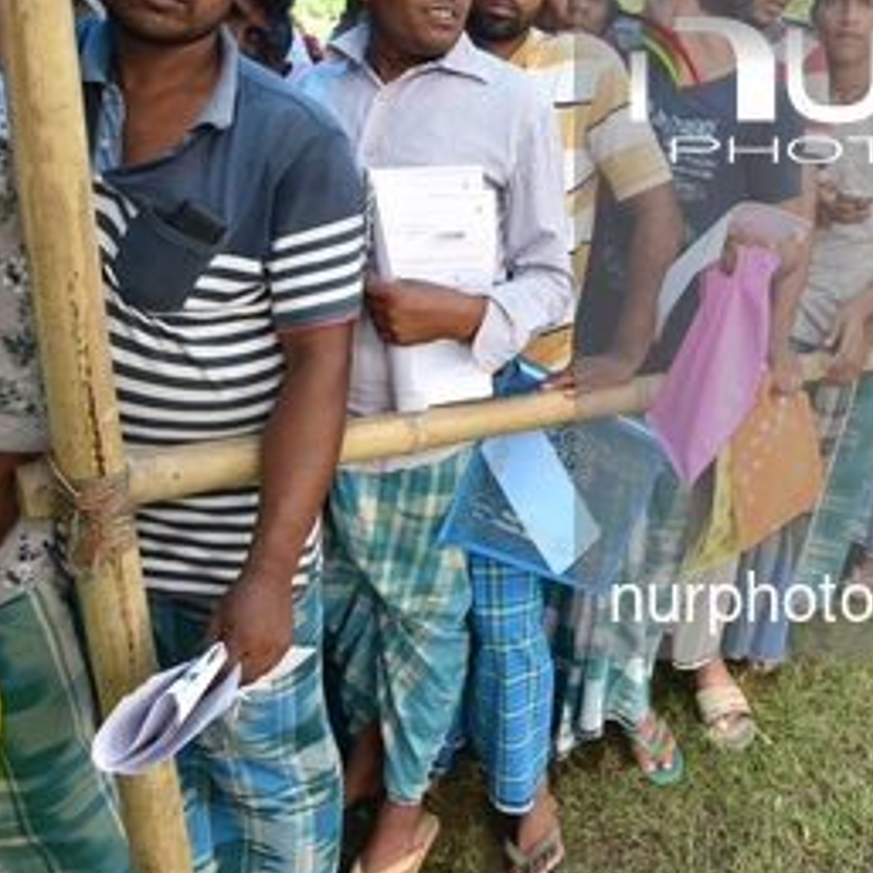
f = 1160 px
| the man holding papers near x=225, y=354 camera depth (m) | 1.274 |
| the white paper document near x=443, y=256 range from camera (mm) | 1480 |
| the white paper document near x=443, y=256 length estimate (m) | 0.297 |
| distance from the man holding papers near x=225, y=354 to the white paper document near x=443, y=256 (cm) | 31.8 |
